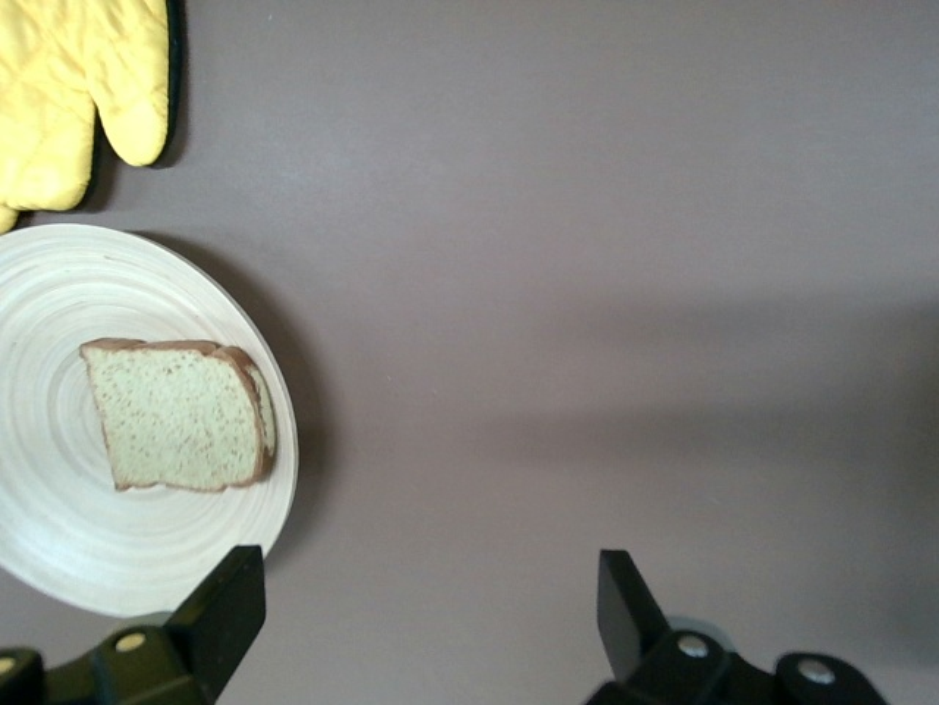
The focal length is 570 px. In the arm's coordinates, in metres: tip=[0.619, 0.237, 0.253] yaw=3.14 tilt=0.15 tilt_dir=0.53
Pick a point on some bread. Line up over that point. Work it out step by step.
Bread: at (184, 404)
Spot straight below the gripper: (500, 371)
Gap right in the picture ≈ -0.219 m
Gap up in the picture ≈ -0.017 m
Picture right, in the arm's axes = (cos(yaw), sin(yaw)) = (cos(3.14), sin(3.14)) = (-1.000, 0.002)
Picture up, in the arm's axes = (-sin(yaw), cos(yaw)) = (-0.002, -1.000)
Move = gap right · picture right + gap up · picture up = -0.219 · (-1.000, 0.002) + (-0.017) · (-0.002, -1.000) = (0.219, 0.017) m
New position = tip + move = (0.619, 0.237) + (0.219, 0.017) = (0.838, 0.254) m
Length of the move = √(0.219² + 0.017²) = 0.220 m
Lined up to begin with (within 0.02 m)? 0.220 ≥ 0.02, so no
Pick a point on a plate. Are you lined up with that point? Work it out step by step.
Plate: at (119, 554)
Spot straight below the gripper: (500, 371)
Gap right in the picture ≈ -0.304 m
Gap up in the picture ≈ -0.149 m
Picture right, in the arm's axes = (cos(yaw), sin(yaw)) = (cos(3.14), sin(3.14)) = (-1.000, 0.002)
Picture up, in the arm's axes = (-sin(yaw), cos(yaw)) = (-0.002, -1.000)
Move = gap right · picture right + gap up · picture up = -0.304 · (-1.000, 0.002) + (-0.149) · (-0.002, -1.000) = (0.304, 0.148) m
New position = tip + move = (0.619, 0.237) + (0.304, 0.148) = (0.923, 0.385) m
Length of the move = √(0.304² + 0.148²) = 0.338 m
Lined up (within 0.02 m)? 0.338 ≥ 0.02, so no
